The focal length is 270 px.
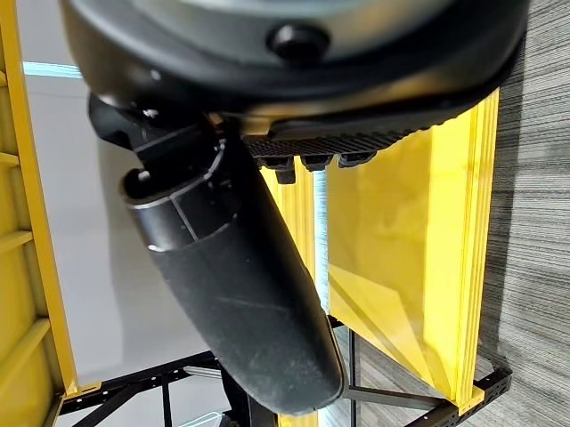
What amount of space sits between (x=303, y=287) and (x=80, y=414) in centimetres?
89.6

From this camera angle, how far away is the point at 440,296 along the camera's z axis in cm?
56.8

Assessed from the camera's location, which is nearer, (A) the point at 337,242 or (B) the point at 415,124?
(B) the point at 415,124

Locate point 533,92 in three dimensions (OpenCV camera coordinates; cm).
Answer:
(51.4, -26.8, 54.2)

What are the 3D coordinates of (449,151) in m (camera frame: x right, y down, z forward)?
(0.323, -0.139, 0.519)

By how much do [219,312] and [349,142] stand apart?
0.063 meters

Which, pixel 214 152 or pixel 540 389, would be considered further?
pixel 540 389

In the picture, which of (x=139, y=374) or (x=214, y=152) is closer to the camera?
(x=214, y=152)

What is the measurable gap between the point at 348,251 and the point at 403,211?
238 millimetres

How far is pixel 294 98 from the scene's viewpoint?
53mm

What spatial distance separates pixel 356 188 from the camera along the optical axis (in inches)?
29.95

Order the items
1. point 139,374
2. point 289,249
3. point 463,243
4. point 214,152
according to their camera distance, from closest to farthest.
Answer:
point 214,152 < point 289,249 < point 463,243 < point 139,374

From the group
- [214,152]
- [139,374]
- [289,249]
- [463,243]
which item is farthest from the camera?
[139,374]

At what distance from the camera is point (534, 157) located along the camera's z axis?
21.71 inches

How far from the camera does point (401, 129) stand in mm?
72

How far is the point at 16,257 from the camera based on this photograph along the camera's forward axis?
0.516m

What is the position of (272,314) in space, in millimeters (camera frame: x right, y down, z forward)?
(-3, 28, 81)

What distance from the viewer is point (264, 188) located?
0.074 metres

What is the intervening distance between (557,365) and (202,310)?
0.801 m

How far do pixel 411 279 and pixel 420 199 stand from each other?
18.9 cm

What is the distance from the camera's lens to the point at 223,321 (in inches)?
3.08

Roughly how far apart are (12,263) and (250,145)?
666mm

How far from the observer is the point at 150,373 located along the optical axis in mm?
742
